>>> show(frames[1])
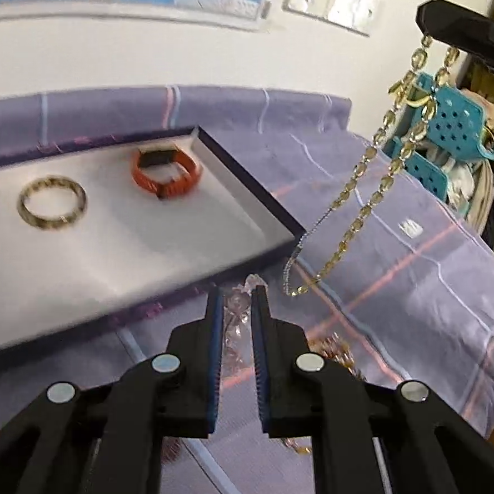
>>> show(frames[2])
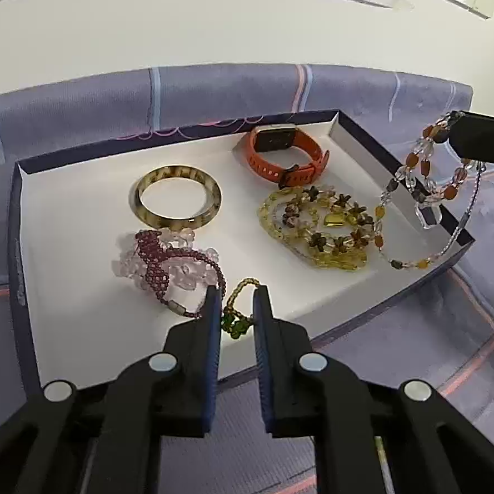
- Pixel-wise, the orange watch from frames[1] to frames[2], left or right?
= right
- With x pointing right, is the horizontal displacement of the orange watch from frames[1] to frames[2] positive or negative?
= positive
